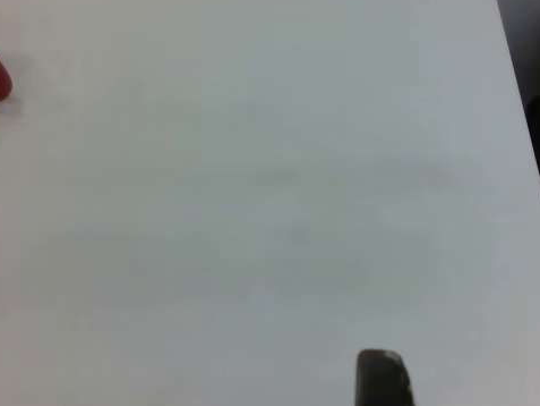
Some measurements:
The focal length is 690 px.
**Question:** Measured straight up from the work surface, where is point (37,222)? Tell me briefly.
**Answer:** Relative to the work surface, the height of point (37,222) is 0.0 in.

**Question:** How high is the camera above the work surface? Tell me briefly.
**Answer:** The camera is 18.0 in above the work surface.

